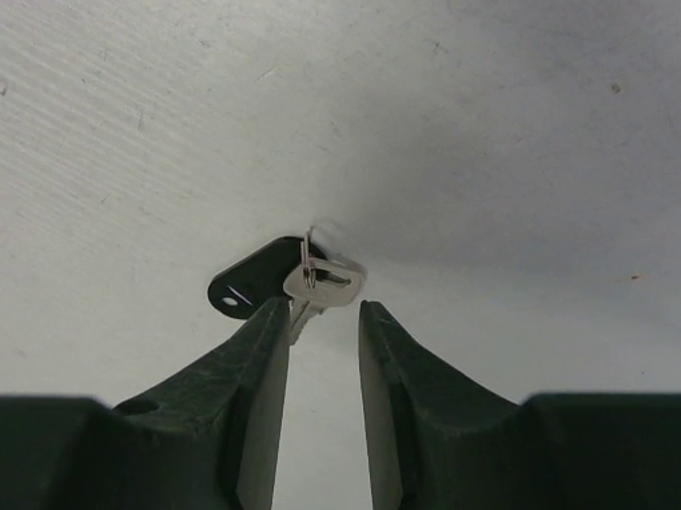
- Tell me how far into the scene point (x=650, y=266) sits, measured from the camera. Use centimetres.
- 15.7 cm
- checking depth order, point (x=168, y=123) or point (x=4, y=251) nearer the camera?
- point (x=168, y=123)
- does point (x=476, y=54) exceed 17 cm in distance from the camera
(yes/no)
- no
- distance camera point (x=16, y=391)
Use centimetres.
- 25.2 cm
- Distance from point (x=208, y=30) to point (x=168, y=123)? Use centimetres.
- 3.0 cm
